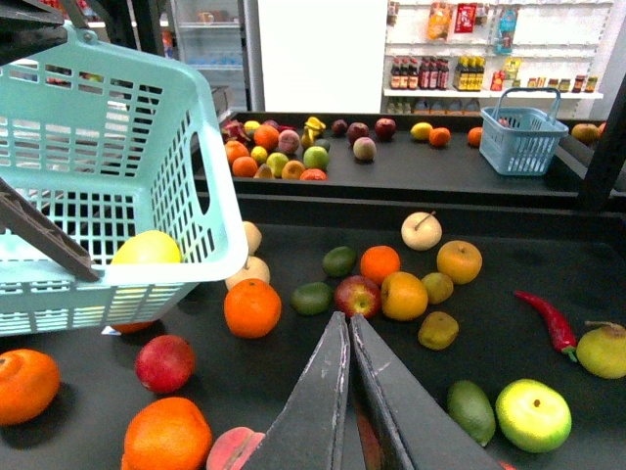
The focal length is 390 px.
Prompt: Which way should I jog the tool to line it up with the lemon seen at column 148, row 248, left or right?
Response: left

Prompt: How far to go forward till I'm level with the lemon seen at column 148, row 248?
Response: 273 mm

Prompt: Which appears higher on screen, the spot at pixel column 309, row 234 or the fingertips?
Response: the spot at pixel column 309, row 234

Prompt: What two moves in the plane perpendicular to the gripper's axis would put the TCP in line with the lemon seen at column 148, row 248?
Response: 182 mm left and 142 mm down

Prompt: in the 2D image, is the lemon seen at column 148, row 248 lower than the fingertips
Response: no

